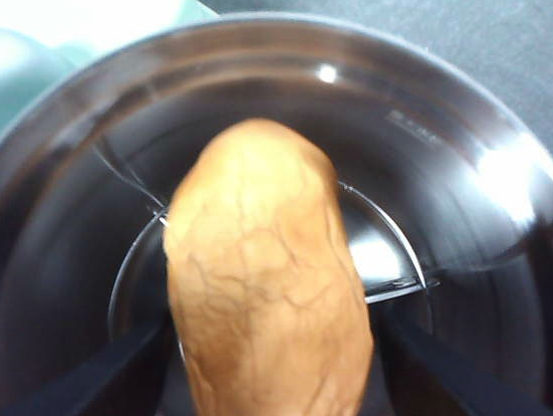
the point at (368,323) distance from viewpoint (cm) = 10.4
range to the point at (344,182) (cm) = 14.7
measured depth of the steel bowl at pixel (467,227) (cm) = 12.4
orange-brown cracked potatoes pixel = (261,266)
